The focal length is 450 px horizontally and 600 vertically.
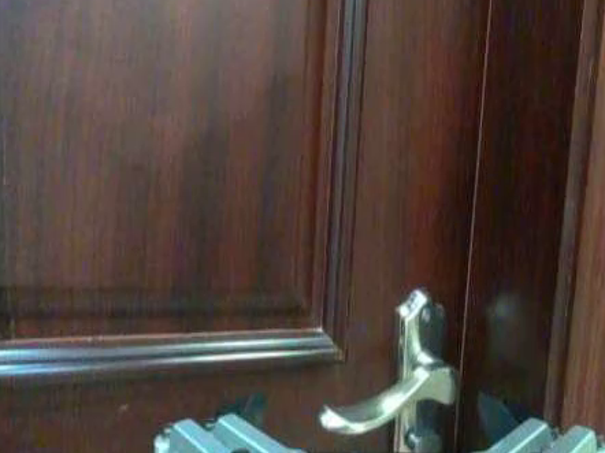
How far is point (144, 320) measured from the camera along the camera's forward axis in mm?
321

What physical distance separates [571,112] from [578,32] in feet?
0.136

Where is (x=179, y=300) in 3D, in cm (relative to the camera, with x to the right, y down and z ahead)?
(-8.6, 4.0, 32.6)

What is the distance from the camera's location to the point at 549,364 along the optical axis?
0.992 ft

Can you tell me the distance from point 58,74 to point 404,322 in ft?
0.918

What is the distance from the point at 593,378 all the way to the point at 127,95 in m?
0.350

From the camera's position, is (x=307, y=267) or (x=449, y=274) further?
(x=449, y=274)

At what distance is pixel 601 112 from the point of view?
282 mm

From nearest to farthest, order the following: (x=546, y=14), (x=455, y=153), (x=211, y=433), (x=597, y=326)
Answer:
(x=211, y=433) < (x=597, y=326) < (x=546, y=14) < (x=455, y=153)

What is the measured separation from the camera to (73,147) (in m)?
0.301

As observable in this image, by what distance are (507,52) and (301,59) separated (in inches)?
6.56

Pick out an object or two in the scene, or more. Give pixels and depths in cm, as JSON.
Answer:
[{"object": "door handle", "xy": [405, 381], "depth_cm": 33.2}]

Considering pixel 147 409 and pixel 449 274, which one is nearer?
pixel 147 409

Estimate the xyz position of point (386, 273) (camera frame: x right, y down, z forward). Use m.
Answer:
(0.071, 0.029, 0.366)

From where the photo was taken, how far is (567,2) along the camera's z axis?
11.84 inches

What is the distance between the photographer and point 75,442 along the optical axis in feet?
1.025

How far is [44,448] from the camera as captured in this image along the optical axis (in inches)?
12.10

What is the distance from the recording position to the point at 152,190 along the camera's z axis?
0.315m
